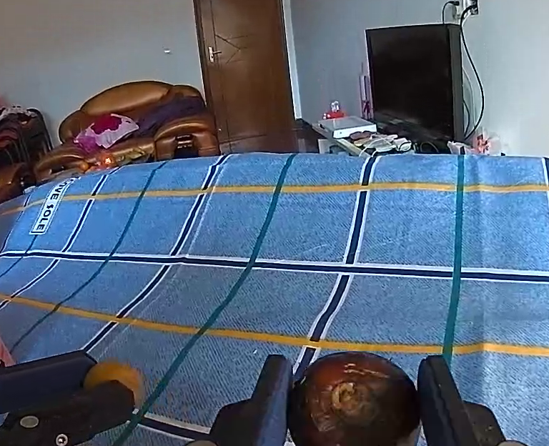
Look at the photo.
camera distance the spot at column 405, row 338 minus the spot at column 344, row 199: -12.0 cm
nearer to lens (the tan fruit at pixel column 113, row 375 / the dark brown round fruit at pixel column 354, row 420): the dark brown round fruit
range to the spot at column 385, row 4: 211.7 cm
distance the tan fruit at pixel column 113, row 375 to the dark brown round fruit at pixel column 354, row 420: 10.9 cm
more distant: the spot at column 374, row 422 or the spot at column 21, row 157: the spot at column 21, row 157
